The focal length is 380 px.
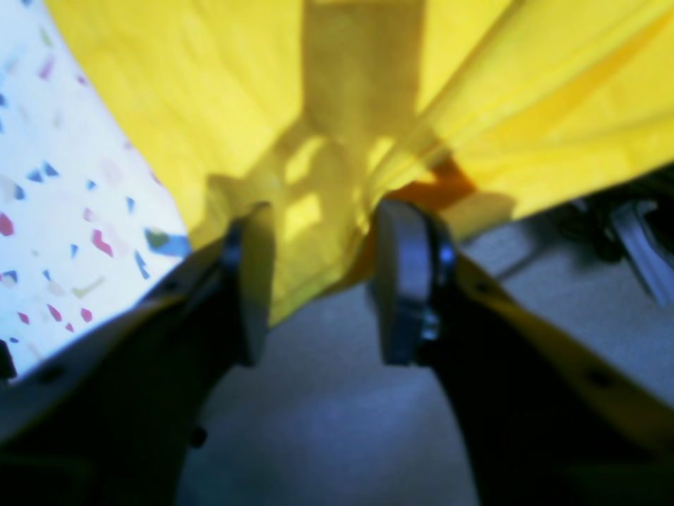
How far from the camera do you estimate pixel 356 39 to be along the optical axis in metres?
0.119

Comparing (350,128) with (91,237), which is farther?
(91,237)

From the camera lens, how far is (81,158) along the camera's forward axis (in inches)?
6.52

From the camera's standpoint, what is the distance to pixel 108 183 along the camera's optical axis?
167 millimetres

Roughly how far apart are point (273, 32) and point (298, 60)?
0.037ft

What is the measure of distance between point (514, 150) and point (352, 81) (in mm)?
56

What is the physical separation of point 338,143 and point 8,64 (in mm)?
146

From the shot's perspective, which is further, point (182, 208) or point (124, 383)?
point (182, 208)

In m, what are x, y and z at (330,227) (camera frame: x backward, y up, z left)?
(-0.144, 0.010, 0.003)

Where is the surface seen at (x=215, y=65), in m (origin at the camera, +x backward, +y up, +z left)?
(-0.133, 0.065, 0.042)

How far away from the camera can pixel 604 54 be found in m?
0.102

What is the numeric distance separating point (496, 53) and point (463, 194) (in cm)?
4.1

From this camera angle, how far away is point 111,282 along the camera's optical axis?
190 millimetres

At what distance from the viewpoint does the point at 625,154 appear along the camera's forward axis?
0.368ft

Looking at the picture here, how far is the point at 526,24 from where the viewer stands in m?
0.104

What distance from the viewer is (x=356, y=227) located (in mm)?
141

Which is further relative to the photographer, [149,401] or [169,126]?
[169,126]

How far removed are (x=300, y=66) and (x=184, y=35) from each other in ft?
0.140

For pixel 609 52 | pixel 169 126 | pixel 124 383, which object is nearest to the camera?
pixel 124 383

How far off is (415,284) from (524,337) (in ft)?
0.082

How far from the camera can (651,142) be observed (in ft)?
0.360

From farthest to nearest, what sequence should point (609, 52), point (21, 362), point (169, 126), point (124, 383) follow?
point (21, 362) → point (169, 126) → point (609, 52) → point (124, 383)

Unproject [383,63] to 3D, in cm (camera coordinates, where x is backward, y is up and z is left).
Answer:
(-12.0, 5.9, -1.5)
